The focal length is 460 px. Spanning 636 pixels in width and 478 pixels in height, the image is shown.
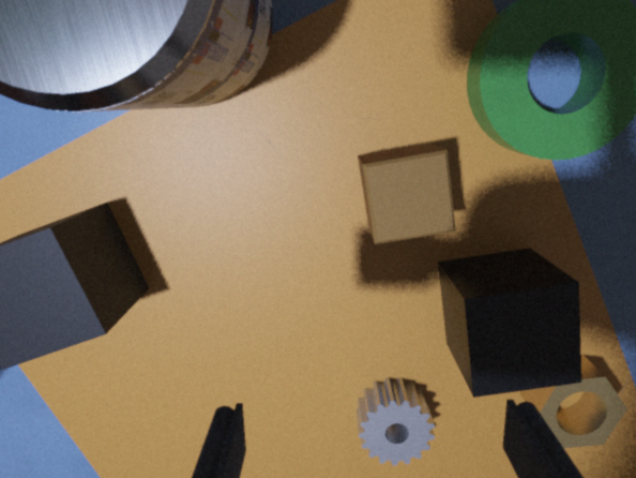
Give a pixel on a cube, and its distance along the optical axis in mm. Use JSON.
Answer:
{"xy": [511, 322], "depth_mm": 188}

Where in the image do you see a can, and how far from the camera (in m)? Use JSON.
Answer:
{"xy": [104, 15], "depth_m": 0.098}

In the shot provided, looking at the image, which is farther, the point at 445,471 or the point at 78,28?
the point at 445,471

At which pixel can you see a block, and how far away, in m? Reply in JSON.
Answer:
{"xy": [407, 193], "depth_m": 0.185}

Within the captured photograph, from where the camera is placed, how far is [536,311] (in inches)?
7.33

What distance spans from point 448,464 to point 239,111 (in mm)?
221

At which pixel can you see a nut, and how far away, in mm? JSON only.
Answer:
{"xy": [585, 413], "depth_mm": 242}

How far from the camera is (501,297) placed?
18.5cm

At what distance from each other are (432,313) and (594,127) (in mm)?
113

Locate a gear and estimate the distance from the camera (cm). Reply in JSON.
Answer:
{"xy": [392, 409], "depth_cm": 23.0}

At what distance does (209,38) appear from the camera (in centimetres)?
11.0

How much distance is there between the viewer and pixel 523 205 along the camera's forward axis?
0.22 meters

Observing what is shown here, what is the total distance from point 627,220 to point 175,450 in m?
0.27

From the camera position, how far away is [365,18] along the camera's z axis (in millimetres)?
197

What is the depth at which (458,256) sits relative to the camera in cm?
22.8

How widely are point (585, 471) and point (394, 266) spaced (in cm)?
16.5

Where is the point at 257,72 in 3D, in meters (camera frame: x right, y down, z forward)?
(-0.026, -0.073, 0.199)

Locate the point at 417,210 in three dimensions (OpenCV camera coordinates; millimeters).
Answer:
(41, -12, 187)

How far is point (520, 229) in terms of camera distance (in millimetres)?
224

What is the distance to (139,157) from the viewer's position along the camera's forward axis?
0.22 meters
